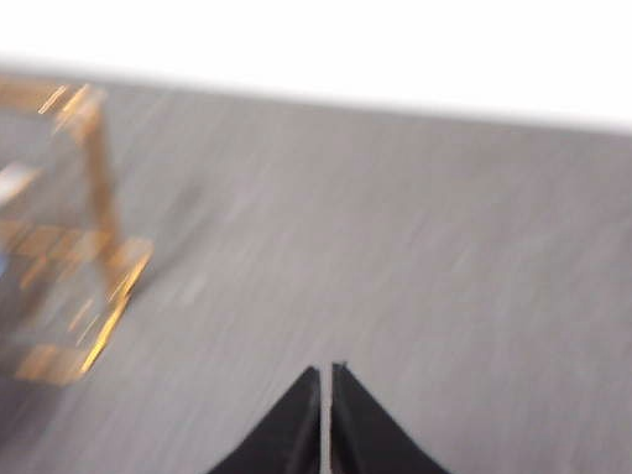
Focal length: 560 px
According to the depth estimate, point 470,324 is 374 mm from the camera.
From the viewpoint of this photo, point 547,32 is 572 mm away.
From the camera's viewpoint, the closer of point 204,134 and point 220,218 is point 220,218.
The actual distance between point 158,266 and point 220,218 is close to 64 mm.
